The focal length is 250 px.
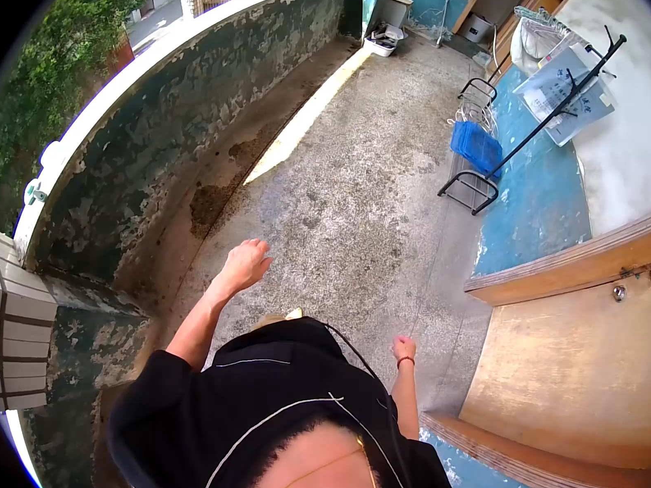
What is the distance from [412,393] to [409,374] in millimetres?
59

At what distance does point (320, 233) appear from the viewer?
1481 millimetres

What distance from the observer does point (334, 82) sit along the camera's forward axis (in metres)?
1.950

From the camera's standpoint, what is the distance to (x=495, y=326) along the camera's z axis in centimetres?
133.6

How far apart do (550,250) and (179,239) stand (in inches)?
81.73

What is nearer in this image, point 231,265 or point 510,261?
point 231,265

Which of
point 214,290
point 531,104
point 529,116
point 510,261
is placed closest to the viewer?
point 214,290

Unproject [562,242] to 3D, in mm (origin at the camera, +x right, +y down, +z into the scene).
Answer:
(1106, -23, 797)

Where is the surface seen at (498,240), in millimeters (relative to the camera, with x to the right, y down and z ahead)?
(1109, -34, 1353)

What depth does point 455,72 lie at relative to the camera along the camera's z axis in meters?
2.473

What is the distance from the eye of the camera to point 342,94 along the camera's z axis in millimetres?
1955

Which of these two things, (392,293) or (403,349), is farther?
(392,293)

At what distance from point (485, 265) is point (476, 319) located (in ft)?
1.208

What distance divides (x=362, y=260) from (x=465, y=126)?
130.4cm

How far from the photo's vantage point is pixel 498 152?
159.2 cm

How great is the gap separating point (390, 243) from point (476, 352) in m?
0.956

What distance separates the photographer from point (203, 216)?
1446mm

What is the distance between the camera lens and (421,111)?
2.035 m

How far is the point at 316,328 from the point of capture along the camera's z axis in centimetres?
53.9

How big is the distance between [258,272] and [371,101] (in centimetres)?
205.0

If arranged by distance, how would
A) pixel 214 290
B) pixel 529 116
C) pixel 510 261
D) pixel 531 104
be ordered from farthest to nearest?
pixel 529 116 > pixel 510 261 > pixel 531 104 > pixel 214 290

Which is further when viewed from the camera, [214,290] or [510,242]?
[510,242]

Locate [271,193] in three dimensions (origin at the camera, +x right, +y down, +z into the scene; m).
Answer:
(-0.340, -0.315, 1.552)
